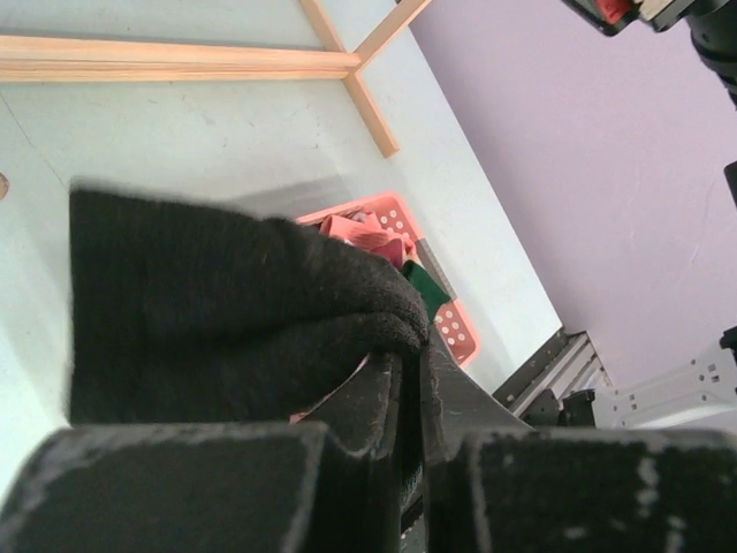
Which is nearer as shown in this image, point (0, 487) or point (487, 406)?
point (487, 406)

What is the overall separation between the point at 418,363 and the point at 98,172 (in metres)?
0.43

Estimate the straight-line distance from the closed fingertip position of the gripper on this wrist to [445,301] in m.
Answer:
0.38

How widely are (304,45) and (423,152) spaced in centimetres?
23.1

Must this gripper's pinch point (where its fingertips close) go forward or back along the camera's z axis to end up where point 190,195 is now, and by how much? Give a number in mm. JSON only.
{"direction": "forward", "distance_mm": 350}

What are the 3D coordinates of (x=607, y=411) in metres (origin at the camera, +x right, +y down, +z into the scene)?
(0.283, 0.160, 0.557)

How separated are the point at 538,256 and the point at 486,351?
1.014ft

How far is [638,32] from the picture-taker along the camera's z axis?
28.22 inches

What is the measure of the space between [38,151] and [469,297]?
526 millimetres

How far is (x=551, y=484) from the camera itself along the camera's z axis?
3.1cm

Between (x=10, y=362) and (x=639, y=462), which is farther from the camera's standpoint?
(x=10, y=362)

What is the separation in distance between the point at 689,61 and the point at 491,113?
1.088 ft

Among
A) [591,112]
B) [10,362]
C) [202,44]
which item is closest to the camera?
[10,362]

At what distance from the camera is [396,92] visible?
0.80 meters

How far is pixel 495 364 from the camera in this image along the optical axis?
27.65 inches

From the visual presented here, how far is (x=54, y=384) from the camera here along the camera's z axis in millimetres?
372

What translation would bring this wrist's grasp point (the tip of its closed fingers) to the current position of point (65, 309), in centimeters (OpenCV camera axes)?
(-24.0, 0.6, 24.5)

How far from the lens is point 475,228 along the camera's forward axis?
2.632ft

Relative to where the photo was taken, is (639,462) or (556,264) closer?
(639,462)

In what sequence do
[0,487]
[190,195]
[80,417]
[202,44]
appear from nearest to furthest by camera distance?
1. [80,417]
2. [0,487]
3. [190,195]
4. [202,44]

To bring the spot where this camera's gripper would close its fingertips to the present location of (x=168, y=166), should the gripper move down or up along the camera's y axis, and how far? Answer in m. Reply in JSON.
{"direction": "up", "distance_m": 0.124}

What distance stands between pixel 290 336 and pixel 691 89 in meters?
0.81

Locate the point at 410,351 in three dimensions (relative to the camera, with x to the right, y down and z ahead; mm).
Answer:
(10, 18, 119)

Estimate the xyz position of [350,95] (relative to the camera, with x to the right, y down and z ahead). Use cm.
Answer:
(-2.4, -26.1, 71.8)

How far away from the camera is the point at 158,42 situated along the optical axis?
54.3 centimetres

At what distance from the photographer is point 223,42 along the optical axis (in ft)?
1.97

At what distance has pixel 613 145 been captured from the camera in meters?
0.78
